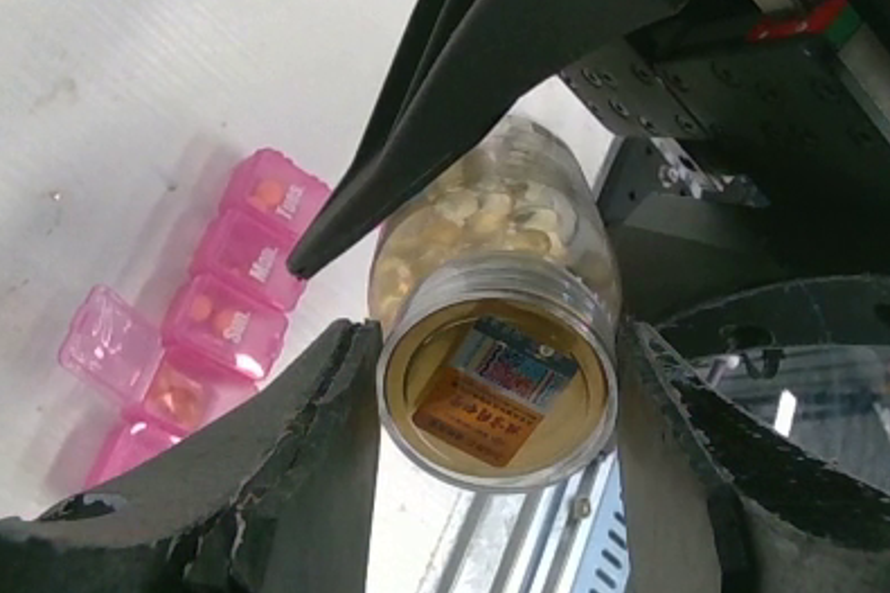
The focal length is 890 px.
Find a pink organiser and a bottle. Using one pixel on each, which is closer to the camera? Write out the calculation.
Pink organiser: at (242, 251), depth ≈ 32.7 cm
Bottle: at (492, 273), depth ≈ 14.3 cm
Comparison: 14.3 < 32.7
Closer to the camera: bottle
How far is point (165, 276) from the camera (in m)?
0.326
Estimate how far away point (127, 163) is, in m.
0.324
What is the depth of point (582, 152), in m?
0.516
